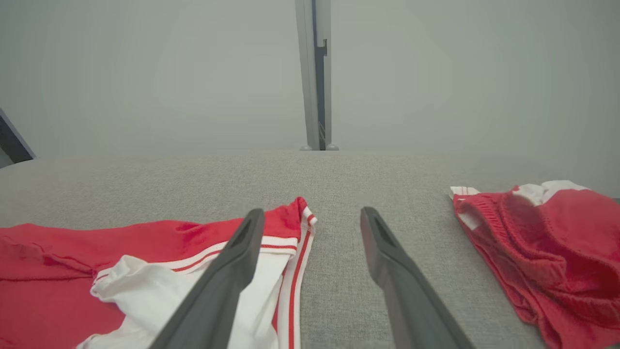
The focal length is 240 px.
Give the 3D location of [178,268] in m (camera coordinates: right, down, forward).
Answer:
(-0.108, 0.061, 0.195)

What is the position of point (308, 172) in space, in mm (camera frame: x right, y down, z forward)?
(-2, -31, 333)

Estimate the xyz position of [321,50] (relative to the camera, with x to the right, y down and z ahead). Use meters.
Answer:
(0.028, -0.346, 0.568)

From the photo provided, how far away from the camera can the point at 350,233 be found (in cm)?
23.0

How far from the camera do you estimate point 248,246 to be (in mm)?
86

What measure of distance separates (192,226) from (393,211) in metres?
0.202

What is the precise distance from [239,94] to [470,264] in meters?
0.634

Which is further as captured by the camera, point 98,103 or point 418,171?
point 98,103

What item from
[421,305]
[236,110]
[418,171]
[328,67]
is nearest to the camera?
[421,305]

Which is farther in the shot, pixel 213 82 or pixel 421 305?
pixel 213 82

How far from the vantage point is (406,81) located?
1.895 ft

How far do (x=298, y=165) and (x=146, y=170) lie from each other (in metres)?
0.239

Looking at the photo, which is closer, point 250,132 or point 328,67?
point 328,67

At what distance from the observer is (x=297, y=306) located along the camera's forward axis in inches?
6.79

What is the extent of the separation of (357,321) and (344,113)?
0.575m

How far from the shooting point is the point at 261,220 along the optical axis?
10.2 centimetres

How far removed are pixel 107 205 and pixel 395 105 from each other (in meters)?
0.622

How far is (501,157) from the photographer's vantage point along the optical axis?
1.184ft

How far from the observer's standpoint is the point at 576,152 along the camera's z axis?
609 mm

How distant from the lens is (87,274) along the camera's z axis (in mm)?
199

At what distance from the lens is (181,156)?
414 mm

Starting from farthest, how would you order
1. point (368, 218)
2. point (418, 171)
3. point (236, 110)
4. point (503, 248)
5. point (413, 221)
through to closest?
point (236, 110), point (418, 171), point (413, 221), point (503, 248), point (368, 218)

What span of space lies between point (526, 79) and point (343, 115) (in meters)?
0.431
